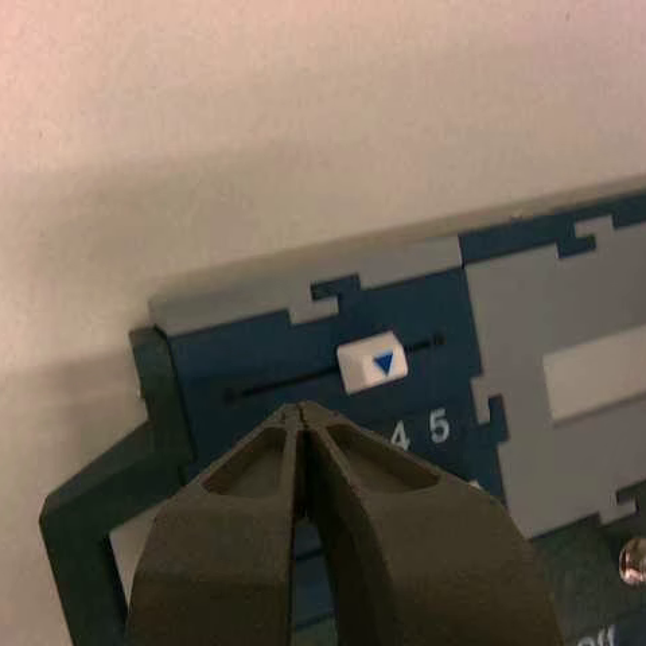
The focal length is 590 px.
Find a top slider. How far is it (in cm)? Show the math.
Position in the image: (372, 362)
Endpoints: (341, 371), (404, 352)
Apparent span = √((404 - 341)² + (371 - 352)²) = 66 px
Actual span ≈ 2.0 cm
Distance = focal length × actual span / apparent span = 590 × 2.0 / 66 = 17.9 cm
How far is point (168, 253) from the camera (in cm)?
25.0
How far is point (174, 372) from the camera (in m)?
0.169
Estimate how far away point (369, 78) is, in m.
0.269
